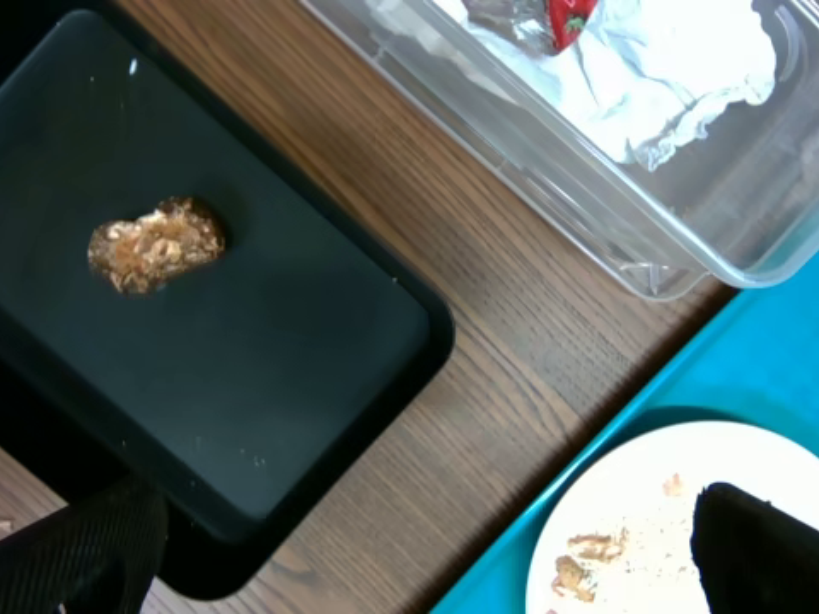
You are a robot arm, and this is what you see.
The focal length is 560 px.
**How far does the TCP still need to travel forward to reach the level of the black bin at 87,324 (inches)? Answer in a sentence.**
The approach-axis offset between the TCP and the black bin at 87,324 is 7.4 inches.

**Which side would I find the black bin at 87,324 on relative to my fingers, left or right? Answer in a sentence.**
The black bin at 87,324 lies to the gripper's left.

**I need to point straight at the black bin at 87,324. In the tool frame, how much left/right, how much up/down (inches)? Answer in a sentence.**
In the end effector's frame, pointing the fingers straight at the black bin at 87,324 calls for a shift of 7.2 inches left and 2.5 inches down.

